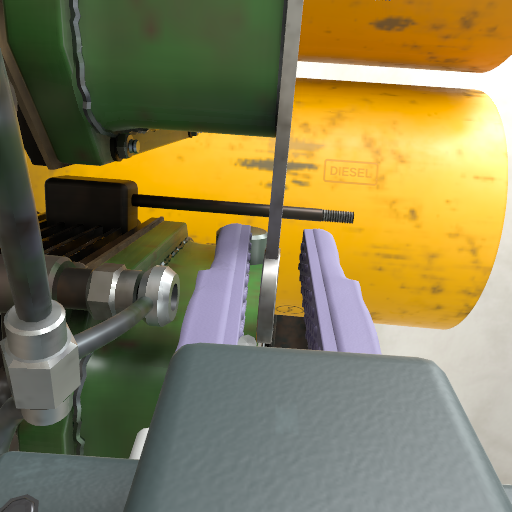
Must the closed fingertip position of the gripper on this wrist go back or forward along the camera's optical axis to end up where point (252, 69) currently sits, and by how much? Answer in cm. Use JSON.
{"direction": "back", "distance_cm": 3.9}

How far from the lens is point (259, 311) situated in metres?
0.145

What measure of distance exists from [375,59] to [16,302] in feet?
2.763

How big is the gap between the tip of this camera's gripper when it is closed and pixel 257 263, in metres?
0.102

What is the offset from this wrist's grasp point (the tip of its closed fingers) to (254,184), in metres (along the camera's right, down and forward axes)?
(-0.010, -0.114, 0.557)

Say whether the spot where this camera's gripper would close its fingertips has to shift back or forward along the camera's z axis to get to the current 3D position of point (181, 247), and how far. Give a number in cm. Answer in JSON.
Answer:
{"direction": "forward", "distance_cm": 11.6}

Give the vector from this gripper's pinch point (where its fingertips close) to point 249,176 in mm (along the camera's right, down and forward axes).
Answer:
(-18, -127, 557)

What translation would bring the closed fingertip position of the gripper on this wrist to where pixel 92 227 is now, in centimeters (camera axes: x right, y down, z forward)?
(-11.4, -1.5, 11.8)

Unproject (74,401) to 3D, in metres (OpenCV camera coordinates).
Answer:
(-0.061, 0.049, 0.147)

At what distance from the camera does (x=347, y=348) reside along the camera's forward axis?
101mm

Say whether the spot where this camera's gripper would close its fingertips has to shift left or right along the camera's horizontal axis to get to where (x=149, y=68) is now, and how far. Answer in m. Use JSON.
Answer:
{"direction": "left", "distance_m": 0.039}

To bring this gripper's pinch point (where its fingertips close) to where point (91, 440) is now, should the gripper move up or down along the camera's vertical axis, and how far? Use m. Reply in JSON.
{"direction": "down", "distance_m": 0.068}

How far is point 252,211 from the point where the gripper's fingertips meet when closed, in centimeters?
12.1

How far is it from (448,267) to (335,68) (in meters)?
1.847

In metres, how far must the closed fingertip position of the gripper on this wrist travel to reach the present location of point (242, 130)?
0.046

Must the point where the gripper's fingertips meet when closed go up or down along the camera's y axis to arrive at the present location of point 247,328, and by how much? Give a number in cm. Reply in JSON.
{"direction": "down", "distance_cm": 3.4}

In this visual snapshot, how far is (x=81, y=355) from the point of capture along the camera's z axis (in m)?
0.098

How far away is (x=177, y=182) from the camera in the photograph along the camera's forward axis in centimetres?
73.2

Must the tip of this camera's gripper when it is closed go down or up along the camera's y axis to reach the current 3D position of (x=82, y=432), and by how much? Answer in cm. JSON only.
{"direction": "down", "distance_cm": 6.5}

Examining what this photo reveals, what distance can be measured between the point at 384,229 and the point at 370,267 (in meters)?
0.071
